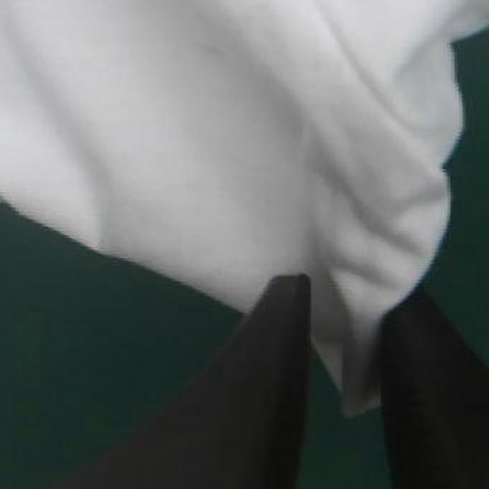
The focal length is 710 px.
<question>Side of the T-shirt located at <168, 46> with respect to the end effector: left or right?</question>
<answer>Left.</answer>
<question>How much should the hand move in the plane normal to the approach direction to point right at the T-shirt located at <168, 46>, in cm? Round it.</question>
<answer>Left by 3cm, up by 4cm.</answer>
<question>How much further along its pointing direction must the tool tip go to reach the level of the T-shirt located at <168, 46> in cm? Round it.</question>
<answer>~3cm.</answer>
